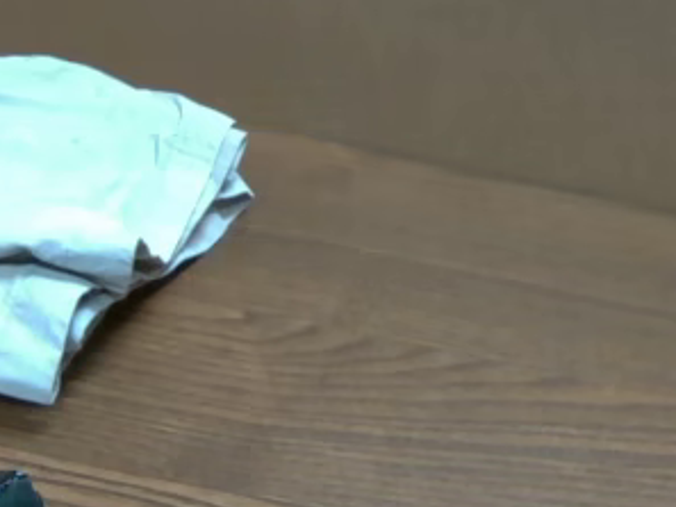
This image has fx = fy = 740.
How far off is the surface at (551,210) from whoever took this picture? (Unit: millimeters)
577 mm
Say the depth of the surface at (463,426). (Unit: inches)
13.9 in
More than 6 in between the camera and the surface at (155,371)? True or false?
true
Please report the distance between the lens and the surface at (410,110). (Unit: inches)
23.7 in
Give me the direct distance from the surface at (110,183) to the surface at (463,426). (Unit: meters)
0.232 m
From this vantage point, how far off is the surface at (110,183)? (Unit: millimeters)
421 mm
